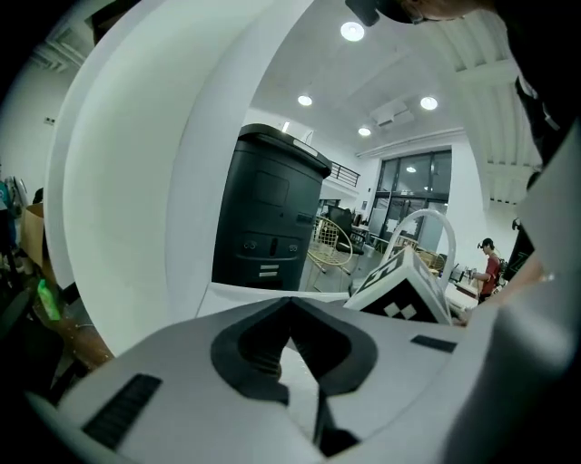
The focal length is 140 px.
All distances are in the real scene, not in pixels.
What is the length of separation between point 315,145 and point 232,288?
6.55m

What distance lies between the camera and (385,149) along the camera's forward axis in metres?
4.61

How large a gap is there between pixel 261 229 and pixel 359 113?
5960 mm

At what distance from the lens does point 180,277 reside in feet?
0.48

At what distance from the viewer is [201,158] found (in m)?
0.14

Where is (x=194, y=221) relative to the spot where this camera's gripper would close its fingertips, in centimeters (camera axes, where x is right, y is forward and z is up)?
(-14.6, 6.7, 6.7)

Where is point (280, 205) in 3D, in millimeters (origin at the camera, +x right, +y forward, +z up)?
(-37, 596, 115)

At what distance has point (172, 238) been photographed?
11.8cm

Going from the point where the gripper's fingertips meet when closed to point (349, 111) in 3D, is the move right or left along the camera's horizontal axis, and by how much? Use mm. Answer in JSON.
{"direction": "right", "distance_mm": 2157}

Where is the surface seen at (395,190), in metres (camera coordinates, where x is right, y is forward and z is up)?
(4.274, 4.610, 1.636)

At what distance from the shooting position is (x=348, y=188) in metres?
6.16

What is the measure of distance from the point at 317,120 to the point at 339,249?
559.7 centimetres

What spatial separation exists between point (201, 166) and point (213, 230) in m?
0.19

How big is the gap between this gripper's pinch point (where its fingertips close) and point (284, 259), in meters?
0.58

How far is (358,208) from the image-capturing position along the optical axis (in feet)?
19.92

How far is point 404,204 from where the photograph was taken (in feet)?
13.87

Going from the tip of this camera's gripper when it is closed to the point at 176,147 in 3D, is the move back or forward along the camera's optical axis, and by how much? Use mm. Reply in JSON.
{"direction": "back", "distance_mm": 21}

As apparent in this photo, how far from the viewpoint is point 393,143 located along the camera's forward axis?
407.7cm

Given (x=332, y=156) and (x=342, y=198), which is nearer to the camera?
(x=332, y=156)

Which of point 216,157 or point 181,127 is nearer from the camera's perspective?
point 181,127

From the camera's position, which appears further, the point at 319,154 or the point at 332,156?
the point at 332,156

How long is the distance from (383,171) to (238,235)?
693.7cm

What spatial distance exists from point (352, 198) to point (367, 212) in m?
1.23

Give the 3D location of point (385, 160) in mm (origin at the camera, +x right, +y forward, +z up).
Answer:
(4348, 5067, 3197)

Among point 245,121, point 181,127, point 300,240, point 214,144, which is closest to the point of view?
point 181,127

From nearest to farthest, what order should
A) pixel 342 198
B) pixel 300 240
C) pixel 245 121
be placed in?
pixel 300 240
pixel 245 121
pixel 342 198

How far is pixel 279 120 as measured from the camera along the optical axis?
4669mm
